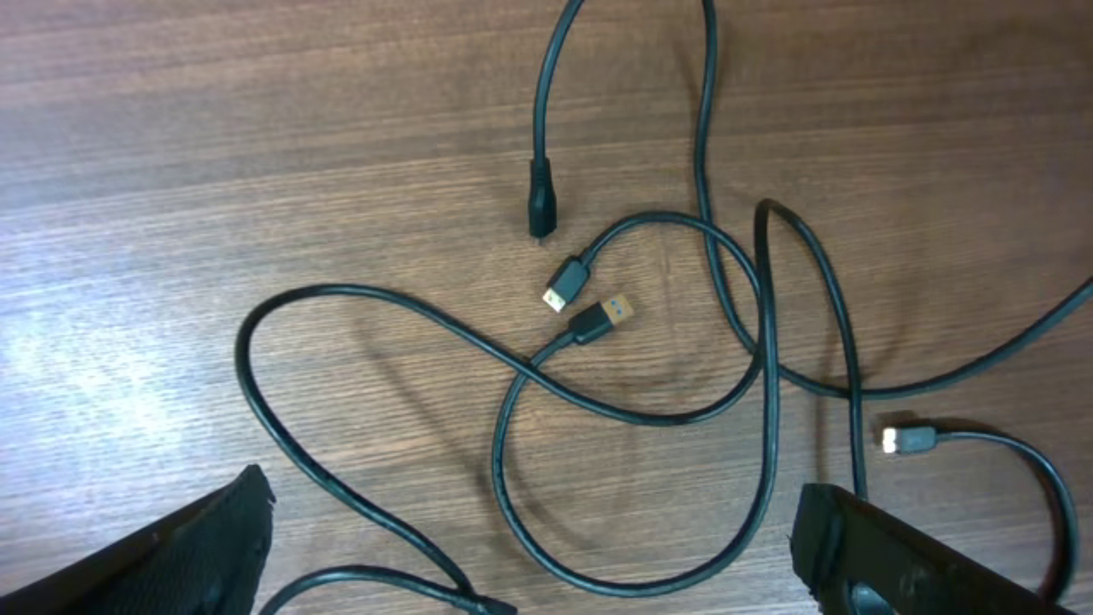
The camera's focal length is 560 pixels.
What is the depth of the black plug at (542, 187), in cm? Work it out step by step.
True span ≈ 3.9 cm
Edge pixels: (542, 159), (542, 238)
Apparent span = 238 - 159 = 79 px
Distance = focal length * true span / apparent span = 560 * 3.9 / 79 = 27.6 cm
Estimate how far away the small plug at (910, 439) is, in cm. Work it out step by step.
True span ≈ 2.7 cm
Edge pixels: (883, 439), (938, 439)
Apparent span = 938 - 883 = 55 px
Distance = focal length * true span / apparent span = 560 * 2.7 / 55 = 27.5 cm
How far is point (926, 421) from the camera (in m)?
0.290
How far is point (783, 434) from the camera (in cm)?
28.3
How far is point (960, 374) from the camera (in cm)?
29.2
